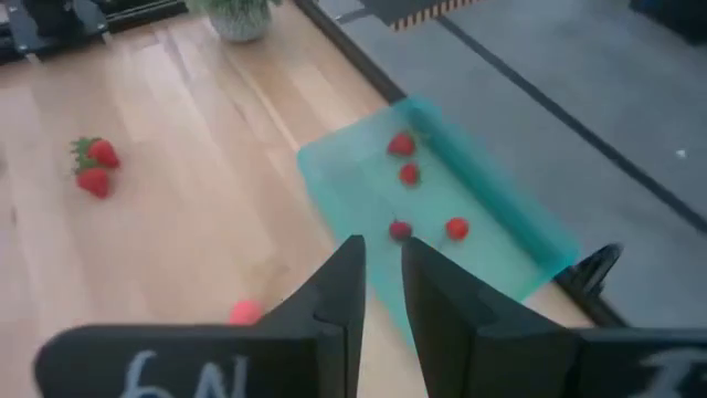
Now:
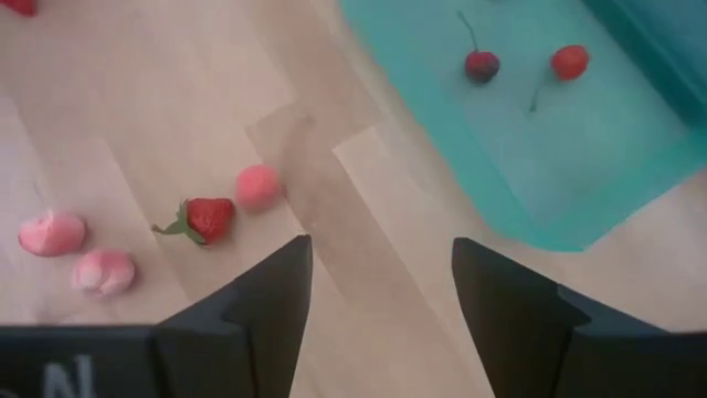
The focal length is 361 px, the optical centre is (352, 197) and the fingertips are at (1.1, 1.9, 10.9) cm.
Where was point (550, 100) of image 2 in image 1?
[449, 253]
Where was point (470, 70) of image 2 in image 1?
[392, 233]
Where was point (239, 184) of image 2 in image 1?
[231, 313]
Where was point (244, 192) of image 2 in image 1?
[235, 319]
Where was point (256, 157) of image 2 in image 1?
[245, 294]
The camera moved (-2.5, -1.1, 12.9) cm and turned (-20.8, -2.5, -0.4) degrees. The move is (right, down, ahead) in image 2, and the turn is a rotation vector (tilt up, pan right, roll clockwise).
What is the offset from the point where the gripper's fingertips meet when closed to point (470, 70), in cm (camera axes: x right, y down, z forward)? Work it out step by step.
Same point in image 1: (392, 233)
Lens distortion: small
With the camera's turn undone = (392, 233) rotated by (20.8, 2.5, 0.4) degrees = (410, 100)
Disparity in x = 410 − 470 = -60 px
Pixels from centre = 410 − 352 = 58 px
Depth = (focal length × move right − pixels from centre × move ahead) / disparity = (361 × (-2.5) − 58 × 12.9) / (-60) = (-902.5 − 748.2) / (-60) = -1650.7 / (-60) = 27.5 cm
Right of the camera = (x − centre x) × depth / focal length = (470 − 352) × 27.5 / 361 = 9.0 cm
Down from the camera = (y − centre y) × depth / focal length = (70 − 197) × 27.5 / 361 = -9.7 cm
From the fingertips = (right, down, depth) − fingertips = (9.0, -9.7, 27.5) − (1.1, 1.9, 10.9) = (7.9, -11.6, 16.6) cm
Would the fingertips close on that exact spot? no
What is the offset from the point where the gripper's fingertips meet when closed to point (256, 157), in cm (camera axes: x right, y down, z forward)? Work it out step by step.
Same point in image 1: (245, 294)
Lens distortion: small
With the camera's turn undone = (245, 294) rotated by (20.8, 2.5, 0.4) degrees = (265, 160)
Disparity in x = 265 − 256 = 9 px, too small to triangulate
Estimated depth ≈ 26.4 cm
Right of the camera = (x − centre x) × depth / focal length = (256 − 352) × 26.4 / 361 = -7.0 cm
Down from the camera = (y − centre y) × depth / focal length = (157 − 197) × 26.4 / 361 = -2.9 cm
From the fingertips = (right, down, depth) − fingertips = (-7.0, -2.9, 26.4) − (1.1, 1.9, 10.9) = (-8.1, -4.8, 15.5) cm
Would the fingertips close on that exact spot? no
